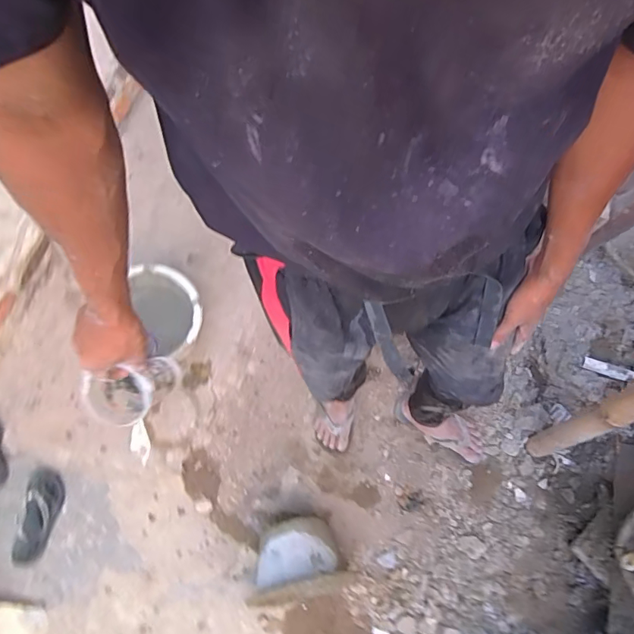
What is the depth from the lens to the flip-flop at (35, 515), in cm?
119.2
